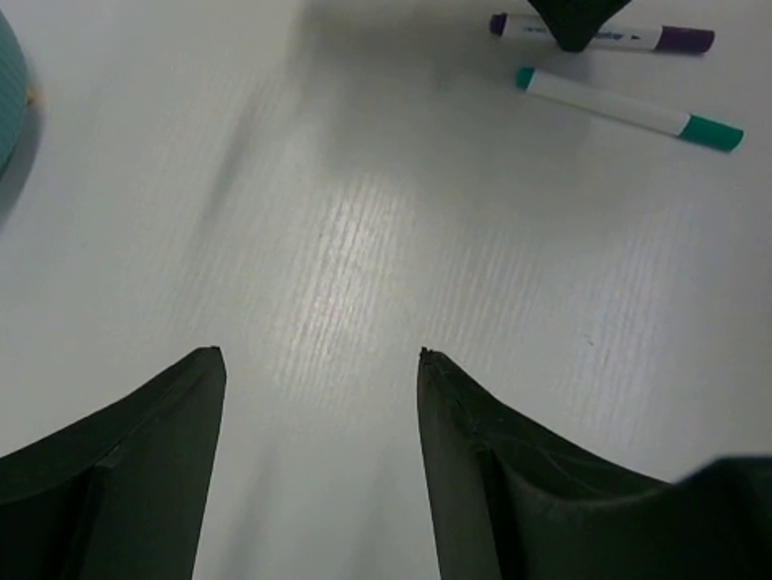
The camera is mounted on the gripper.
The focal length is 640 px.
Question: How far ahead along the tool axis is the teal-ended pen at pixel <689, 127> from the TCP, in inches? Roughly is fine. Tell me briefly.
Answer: Looks like 8 in.

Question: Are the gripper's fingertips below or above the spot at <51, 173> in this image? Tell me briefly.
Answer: The gripper's fingertips appear below the spot at <51, 173> in the image.

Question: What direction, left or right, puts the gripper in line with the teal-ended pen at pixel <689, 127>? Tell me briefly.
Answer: Hmm, right.

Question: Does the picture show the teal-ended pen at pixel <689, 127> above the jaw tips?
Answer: Yes.

